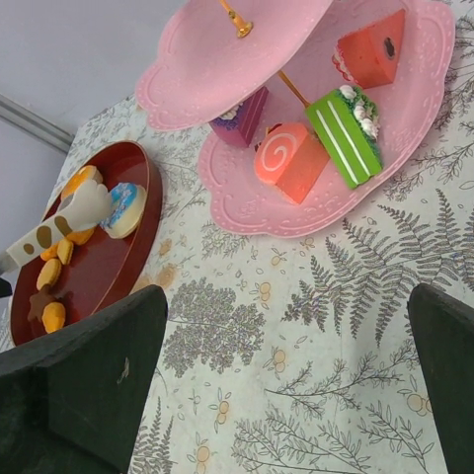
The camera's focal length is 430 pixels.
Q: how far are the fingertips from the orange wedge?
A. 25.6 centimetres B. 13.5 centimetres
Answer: A.
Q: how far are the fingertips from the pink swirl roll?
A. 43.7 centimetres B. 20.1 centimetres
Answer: B.
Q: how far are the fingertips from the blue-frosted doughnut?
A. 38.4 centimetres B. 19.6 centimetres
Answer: A.
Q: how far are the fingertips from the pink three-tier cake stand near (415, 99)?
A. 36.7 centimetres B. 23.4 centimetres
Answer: B.
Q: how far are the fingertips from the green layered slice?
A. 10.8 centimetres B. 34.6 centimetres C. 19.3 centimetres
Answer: C.
